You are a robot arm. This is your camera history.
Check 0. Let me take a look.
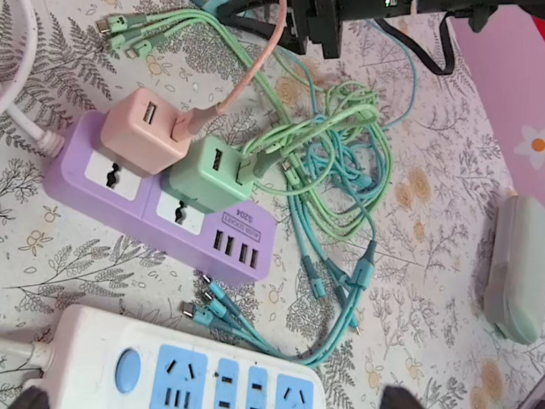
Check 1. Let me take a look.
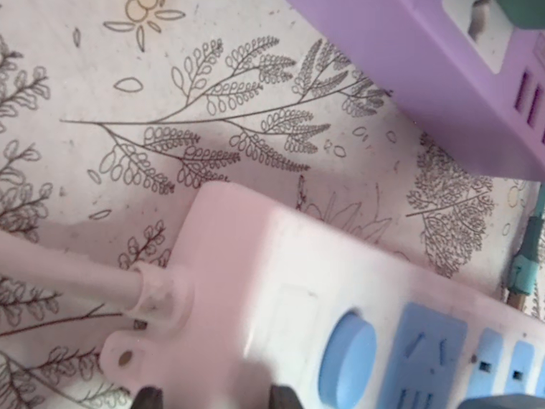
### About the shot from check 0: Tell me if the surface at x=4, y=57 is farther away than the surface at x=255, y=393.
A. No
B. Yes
A. No

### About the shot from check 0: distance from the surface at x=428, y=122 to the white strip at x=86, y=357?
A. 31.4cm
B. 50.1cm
B. 50.1cm

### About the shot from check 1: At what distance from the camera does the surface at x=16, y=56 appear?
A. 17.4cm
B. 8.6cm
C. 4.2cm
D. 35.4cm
B. 8.6cm

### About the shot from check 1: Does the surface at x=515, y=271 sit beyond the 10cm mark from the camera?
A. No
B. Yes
B. Yes

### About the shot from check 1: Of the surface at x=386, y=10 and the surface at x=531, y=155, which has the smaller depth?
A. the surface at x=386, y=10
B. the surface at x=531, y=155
A. the surface at x=386, y=10

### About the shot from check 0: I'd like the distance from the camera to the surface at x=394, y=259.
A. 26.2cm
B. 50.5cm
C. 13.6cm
B. 50.5cm

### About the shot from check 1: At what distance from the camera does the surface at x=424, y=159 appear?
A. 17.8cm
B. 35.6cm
A. 17.8cm

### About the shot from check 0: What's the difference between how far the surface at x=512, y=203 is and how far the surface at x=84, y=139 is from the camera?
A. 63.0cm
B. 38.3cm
B. 38.3cm

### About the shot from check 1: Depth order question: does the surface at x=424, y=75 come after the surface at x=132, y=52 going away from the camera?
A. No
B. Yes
B. Yes

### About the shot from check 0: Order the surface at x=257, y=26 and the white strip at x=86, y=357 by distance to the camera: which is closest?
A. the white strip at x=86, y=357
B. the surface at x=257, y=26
A. the white strip at x=86, y=357

